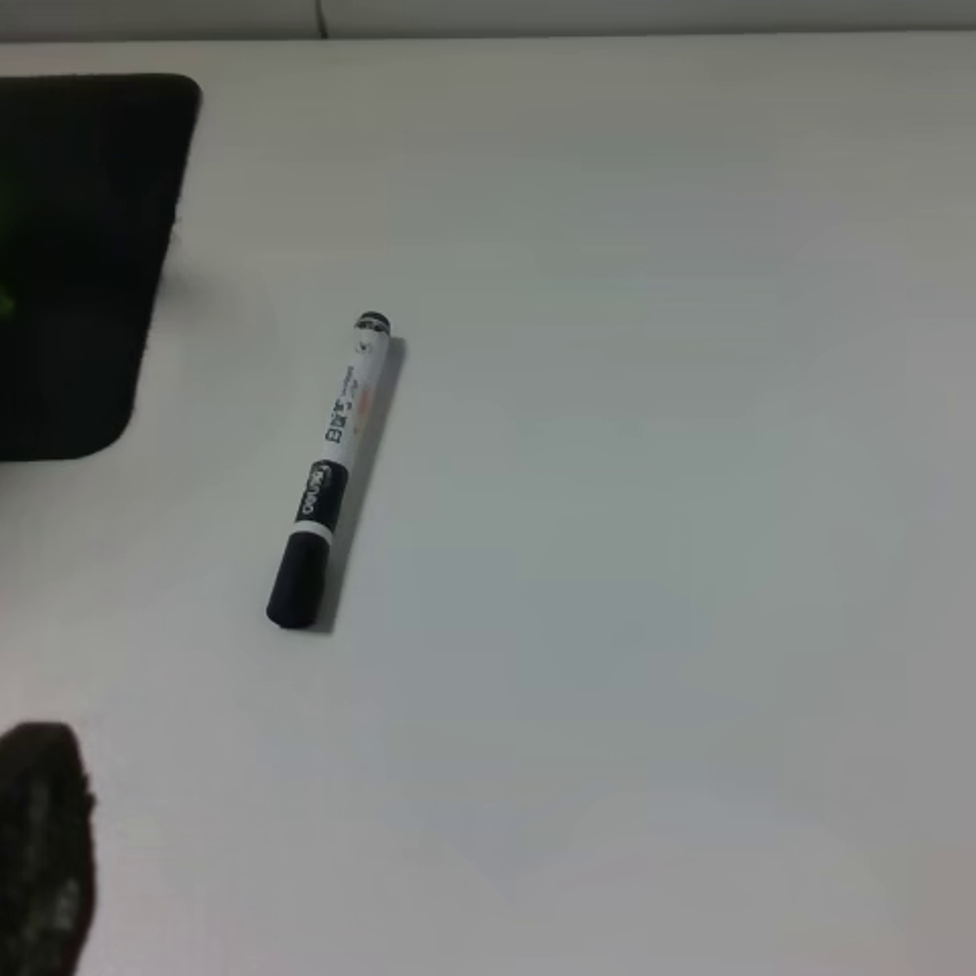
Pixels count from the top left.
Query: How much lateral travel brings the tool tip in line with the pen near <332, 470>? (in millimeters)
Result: Left by 68 millimeters.
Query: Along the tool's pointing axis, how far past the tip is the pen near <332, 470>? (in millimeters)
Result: About 313 millimeters.
